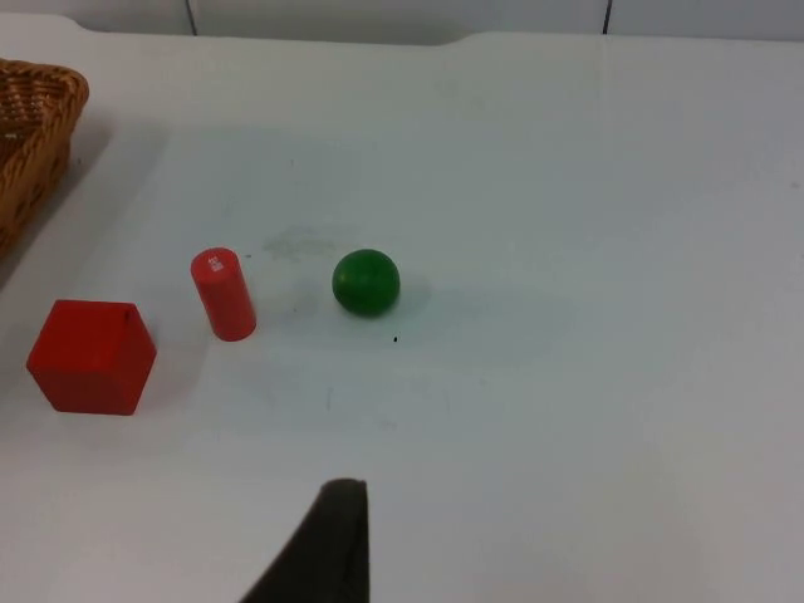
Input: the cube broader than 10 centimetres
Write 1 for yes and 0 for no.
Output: 0
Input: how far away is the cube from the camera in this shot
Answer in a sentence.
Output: The distance from the camera to the cube is 42.8 centimetres.
